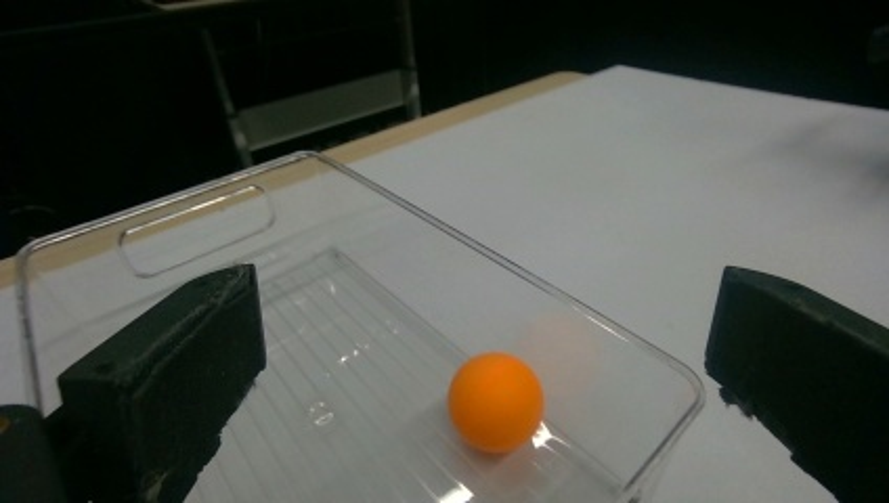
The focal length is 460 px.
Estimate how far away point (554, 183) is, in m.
0.405
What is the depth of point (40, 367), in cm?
16.2
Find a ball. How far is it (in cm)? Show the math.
Position in the image: (495, 403)
Edges: (466, 361), (525, 440)
Span in pixels = sqrt((525 - 466)**2 + (440 - 361)**2) = 99 px
Physical span ~ 3.9 cm
Depth = focal length * physical span / span in pixels = 460 * 3.9 / 99 = 18.1 cm
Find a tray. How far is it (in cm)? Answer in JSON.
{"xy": [420, 214], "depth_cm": 22.4}
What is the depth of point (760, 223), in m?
0.339
